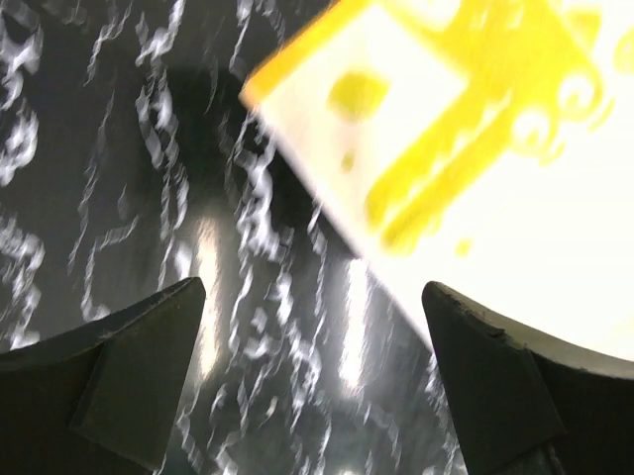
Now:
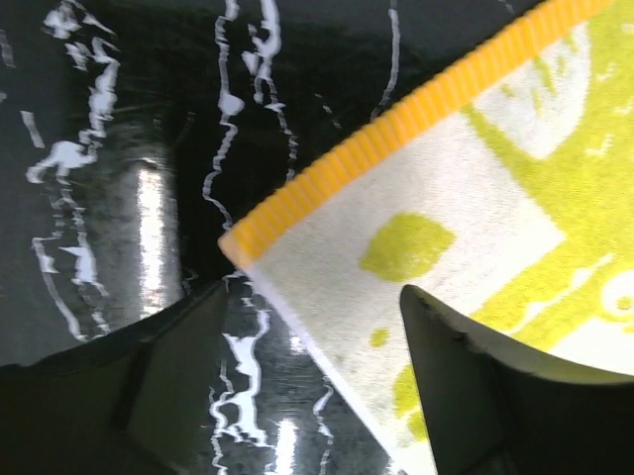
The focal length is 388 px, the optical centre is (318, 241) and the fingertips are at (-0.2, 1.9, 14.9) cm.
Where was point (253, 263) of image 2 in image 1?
[263, 101]
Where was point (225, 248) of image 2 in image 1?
[244, 97]
